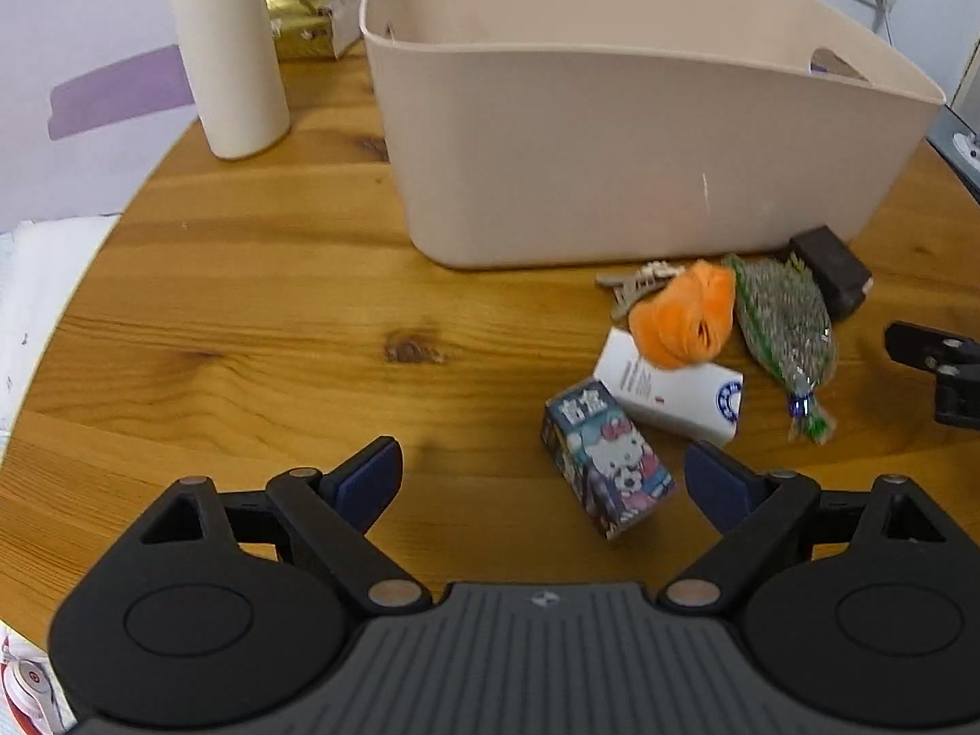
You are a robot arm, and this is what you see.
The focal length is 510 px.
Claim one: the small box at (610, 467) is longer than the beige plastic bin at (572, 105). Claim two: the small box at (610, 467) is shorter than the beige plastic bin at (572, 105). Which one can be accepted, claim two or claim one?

Claim two.

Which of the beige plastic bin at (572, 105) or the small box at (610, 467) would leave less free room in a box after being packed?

The beige plastic bin.

